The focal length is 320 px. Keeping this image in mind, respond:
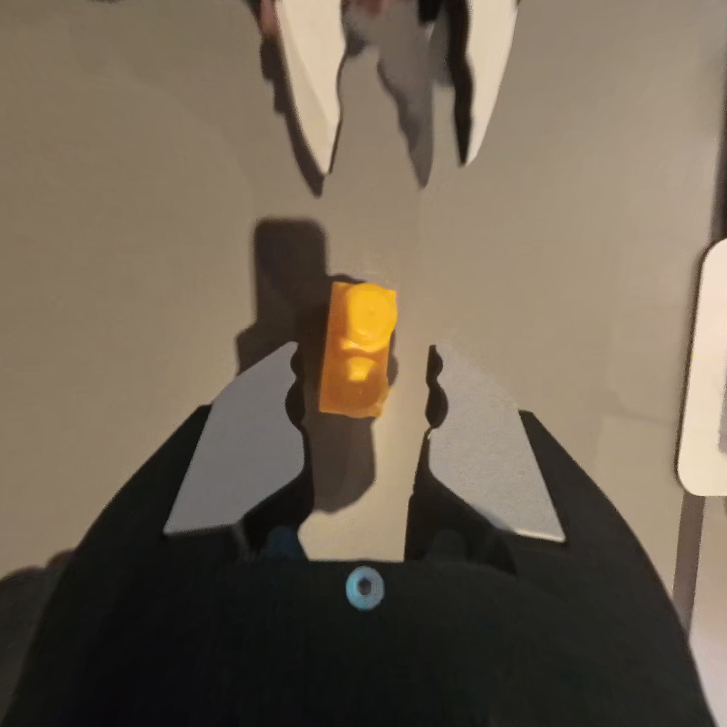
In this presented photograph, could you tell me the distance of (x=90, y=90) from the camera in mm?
198

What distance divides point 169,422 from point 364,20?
0.30 metres

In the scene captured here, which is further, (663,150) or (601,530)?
(663,150)

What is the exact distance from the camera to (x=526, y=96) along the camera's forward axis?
241mm

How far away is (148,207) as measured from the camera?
20.6 cm

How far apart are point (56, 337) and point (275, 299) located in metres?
0.14

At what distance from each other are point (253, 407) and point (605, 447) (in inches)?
11.84

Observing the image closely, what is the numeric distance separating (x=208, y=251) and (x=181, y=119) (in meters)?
0.08

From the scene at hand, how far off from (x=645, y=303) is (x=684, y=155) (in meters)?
0.13

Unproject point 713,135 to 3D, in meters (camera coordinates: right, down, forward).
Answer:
(0.293, -0.192, 0.266)

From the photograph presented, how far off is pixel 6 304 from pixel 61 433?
0.279 ft

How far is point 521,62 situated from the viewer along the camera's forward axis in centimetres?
23.9

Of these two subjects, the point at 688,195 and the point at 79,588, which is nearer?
the point at 79,588

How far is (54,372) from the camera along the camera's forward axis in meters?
0.20

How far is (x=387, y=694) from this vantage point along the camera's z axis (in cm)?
3.9

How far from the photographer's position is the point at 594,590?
52 millimetres

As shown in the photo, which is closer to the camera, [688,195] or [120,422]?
[120,422]

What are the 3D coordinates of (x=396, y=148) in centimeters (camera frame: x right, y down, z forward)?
(2.4, -15.3, 22.8)

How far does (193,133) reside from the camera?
0.21 metres

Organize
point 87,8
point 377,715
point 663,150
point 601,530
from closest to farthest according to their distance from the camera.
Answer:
point 377,715, point 601,530, point 87,8, point 663,150

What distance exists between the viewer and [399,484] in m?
0.24

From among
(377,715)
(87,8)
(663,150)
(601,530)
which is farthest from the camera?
(663,150)

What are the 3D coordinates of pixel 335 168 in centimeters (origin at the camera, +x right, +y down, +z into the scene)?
(-2.0, -13.5, 22.2)
